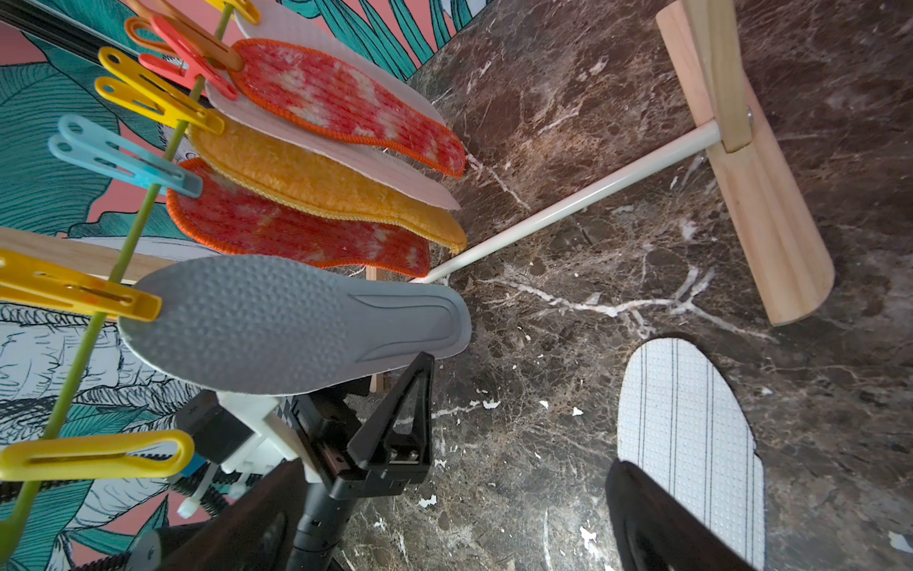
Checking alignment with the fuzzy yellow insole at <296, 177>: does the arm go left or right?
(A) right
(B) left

B

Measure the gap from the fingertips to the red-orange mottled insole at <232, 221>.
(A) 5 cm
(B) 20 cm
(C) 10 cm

B

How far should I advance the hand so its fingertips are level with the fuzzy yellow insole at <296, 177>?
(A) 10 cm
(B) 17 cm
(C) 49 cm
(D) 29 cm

B

